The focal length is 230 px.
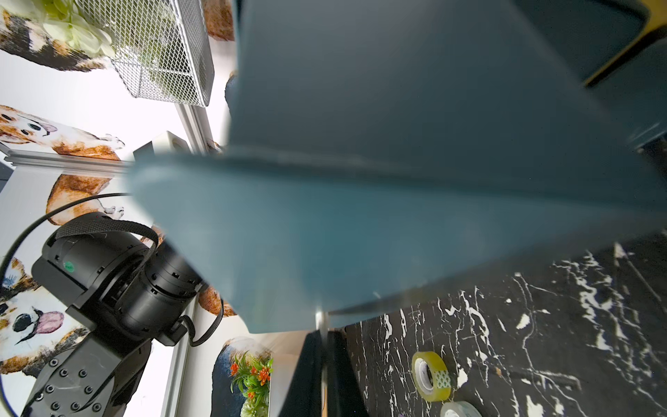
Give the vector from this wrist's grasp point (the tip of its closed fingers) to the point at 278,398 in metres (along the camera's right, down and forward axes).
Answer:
(-0.090, 0.295, 0.366)

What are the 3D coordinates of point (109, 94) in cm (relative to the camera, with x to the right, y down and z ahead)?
(-46.6, -23.8, 50.8)

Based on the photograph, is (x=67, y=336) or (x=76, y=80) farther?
(x=67, y=336)

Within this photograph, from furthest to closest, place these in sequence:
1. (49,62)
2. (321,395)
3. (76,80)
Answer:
(76,80) → (49,62) → (321,395)

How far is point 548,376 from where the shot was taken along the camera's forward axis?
17.8 cm

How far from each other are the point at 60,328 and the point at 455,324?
0.833 metres

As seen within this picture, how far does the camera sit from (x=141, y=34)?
29.6 cm

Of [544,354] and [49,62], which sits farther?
[49,62]

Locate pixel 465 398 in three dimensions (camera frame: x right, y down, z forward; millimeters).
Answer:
(152, 185, 248)

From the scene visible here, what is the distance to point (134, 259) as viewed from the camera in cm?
23.9

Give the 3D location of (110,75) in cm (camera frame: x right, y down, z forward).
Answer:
(-43.2, -25.8, 47.3)

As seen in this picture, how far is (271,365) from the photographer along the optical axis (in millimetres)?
500

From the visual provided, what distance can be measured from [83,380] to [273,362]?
1.178 ft

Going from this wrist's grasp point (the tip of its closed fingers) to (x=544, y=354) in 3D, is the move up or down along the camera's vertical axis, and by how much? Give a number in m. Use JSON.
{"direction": "down", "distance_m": 0.052}

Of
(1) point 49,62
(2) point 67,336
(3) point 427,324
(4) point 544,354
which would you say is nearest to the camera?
(4) point 544,354

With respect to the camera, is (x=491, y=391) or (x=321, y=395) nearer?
(x=321, y=395)

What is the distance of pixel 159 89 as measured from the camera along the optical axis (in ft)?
1.172

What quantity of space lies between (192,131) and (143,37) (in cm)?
29.6

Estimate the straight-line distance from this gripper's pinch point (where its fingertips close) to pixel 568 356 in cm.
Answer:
19.4

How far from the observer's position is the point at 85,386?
0.202m

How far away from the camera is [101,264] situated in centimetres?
21.7

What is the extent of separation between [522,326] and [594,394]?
50 mm

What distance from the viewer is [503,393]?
8.20 inches

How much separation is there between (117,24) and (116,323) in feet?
1.050

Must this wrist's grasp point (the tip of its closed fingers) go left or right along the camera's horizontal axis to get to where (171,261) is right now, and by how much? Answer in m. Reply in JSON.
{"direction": "left", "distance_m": 0.141}

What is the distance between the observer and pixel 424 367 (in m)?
0.300

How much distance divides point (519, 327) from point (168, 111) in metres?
0.707
